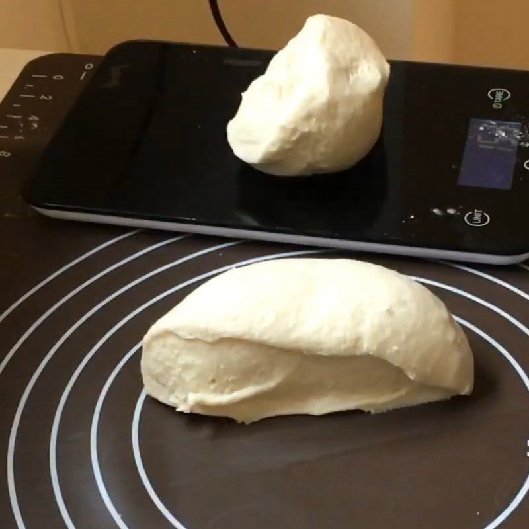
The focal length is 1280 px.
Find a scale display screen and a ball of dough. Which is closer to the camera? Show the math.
Scale display screen: pixel (490, 154), depth ≈ 59.8 cm
Ball of dough: pixel (305, 343), depth ≈ 48.9 cm
Compare the depths: 48.9 < 59.8
Closer: ball of dough
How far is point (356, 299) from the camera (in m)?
0.494
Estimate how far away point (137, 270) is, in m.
0.566
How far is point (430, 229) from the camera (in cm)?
56.0
